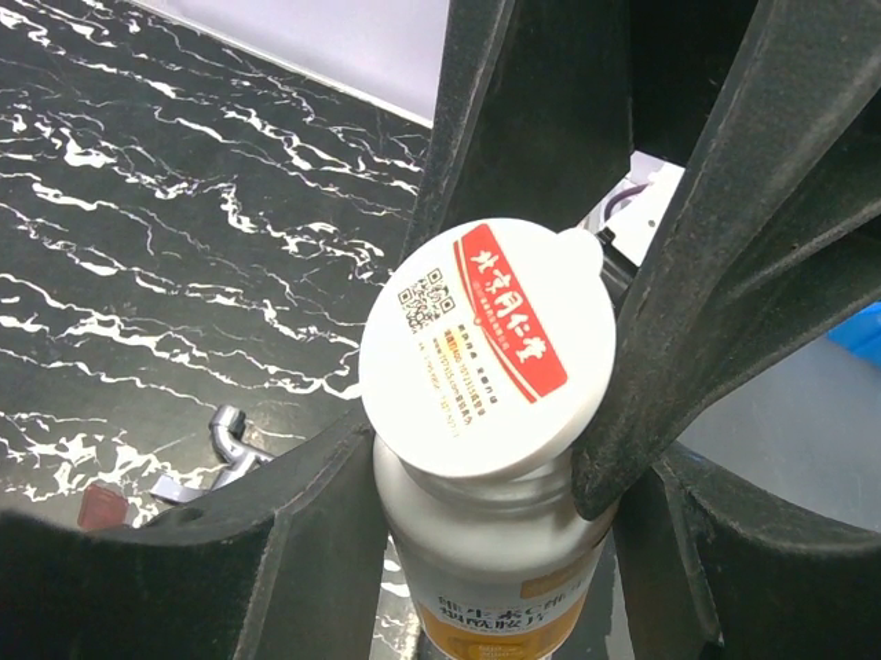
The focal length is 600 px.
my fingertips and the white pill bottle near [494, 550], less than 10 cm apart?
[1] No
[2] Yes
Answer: 2
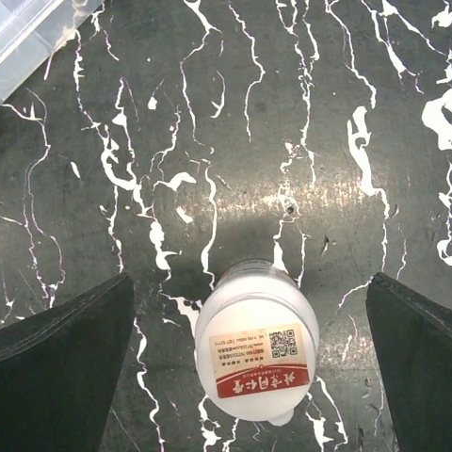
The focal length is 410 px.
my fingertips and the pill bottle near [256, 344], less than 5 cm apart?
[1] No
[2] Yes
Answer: 2
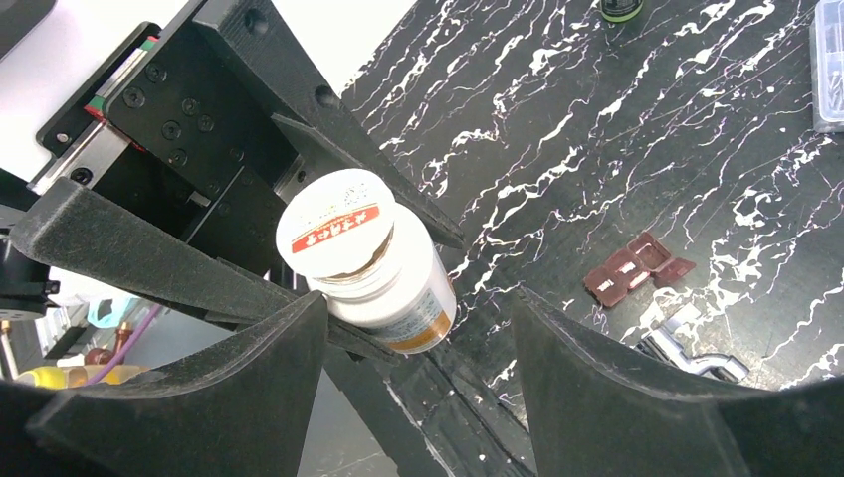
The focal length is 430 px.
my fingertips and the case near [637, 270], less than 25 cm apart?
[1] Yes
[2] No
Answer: 2
